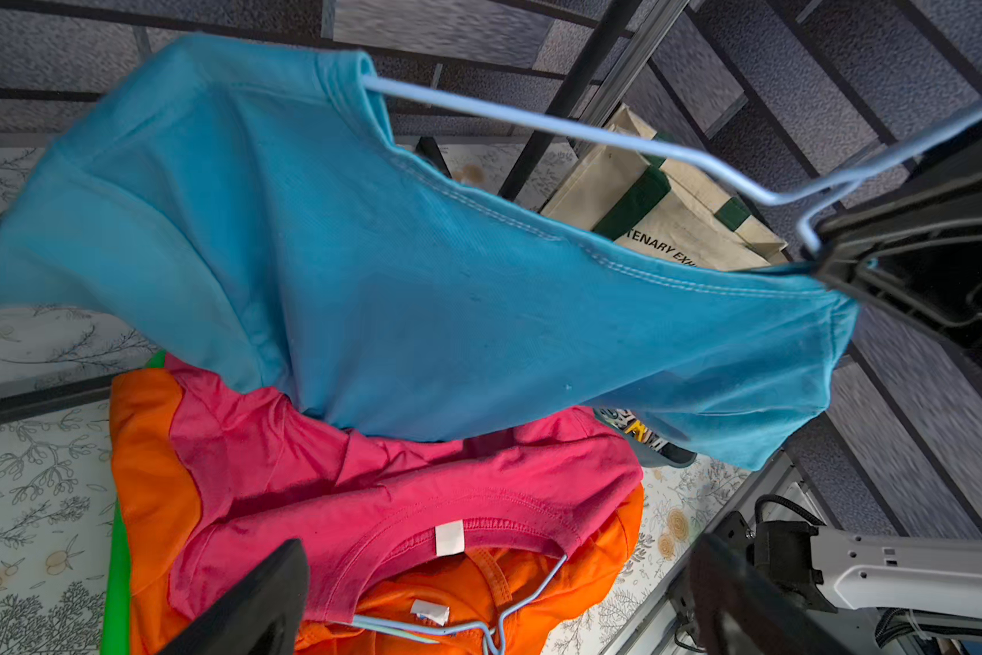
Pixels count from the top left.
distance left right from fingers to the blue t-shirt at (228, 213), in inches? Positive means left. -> 4.5
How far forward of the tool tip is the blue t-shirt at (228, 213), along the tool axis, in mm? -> 111
